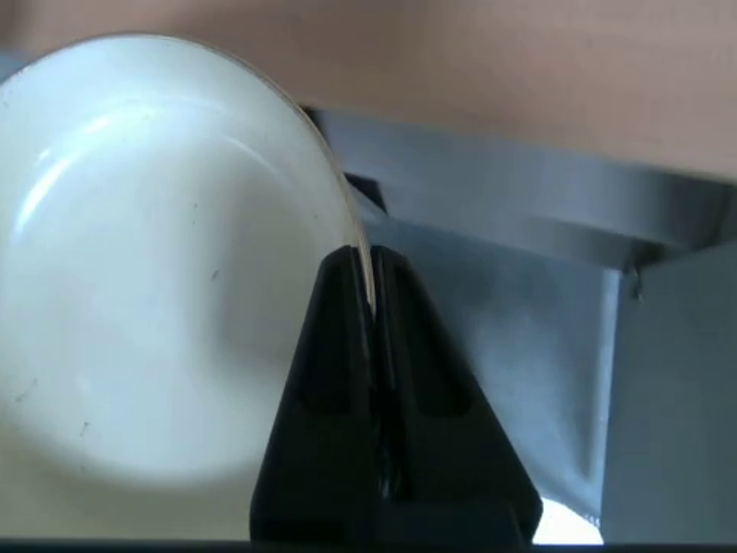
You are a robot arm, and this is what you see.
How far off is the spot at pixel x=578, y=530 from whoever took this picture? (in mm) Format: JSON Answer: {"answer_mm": 868}
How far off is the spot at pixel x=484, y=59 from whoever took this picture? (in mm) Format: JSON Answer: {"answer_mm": 199}
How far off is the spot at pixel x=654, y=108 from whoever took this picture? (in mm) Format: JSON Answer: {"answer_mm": 185}
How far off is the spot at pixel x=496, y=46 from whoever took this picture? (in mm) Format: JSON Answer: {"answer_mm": 199}
